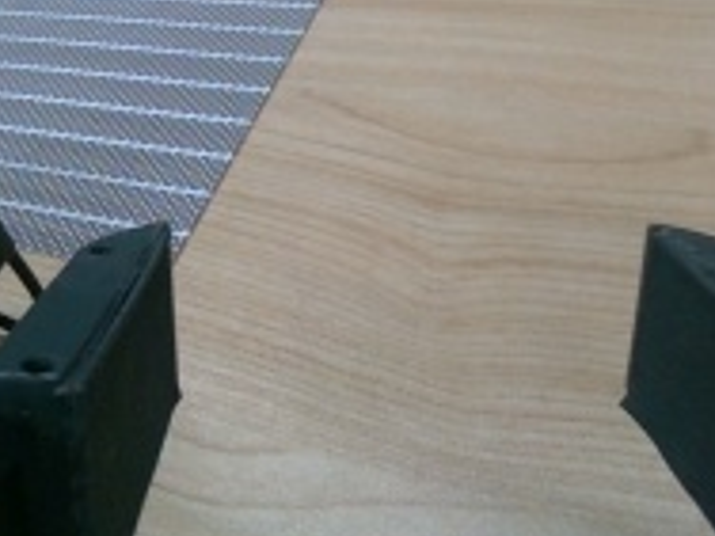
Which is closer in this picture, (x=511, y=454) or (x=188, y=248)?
(x=511, y=454)

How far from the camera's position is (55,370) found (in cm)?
6.9

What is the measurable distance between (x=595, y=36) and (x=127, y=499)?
6.86 inches

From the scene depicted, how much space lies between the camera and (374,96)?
0.21 m

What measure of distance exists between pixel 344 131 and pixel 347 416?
0.08 metres

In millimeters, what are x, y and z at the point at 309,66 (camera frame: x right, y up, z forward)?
(-13, 54, 221)

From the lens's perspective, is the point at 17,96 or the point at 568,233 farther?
the point at 17,96

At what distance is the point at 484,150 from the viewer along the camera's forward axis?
192 millimetres

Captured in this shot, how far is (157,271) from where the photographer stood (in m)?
0.09

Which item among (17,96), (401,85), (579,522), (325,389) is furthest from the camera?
(17,96)

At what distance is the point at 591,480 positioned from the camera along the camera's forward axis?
141mm

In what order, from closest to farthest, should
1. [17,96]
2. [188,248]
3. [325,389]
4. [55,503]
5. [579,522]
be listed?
1. [55,503]
2. [579,522]
3. [325,389]
4. [188,248]
5. [17,96]

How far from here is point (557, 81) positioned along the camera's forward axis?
0.20 m

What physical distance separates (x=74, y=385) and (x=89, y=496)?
1.0cm

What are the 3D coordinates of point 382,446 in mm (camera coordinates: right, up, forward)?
(4, -32, 150)

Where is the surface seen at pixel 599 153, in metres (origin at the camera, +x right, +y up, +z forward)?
(0.054, 0.026, 0.187)

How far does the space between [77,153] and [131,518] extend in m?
0.15

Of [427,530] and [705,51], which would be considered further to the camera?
[705,51]

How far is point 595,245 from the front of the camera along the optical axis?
6.74 inches

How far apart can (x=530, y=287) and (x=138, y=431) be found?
100 mm

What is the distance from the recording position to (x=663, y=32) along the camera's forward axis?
20.9 cm

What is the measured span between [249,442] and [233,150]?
0.08 meters

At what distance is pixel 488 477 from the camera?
14.4 cm
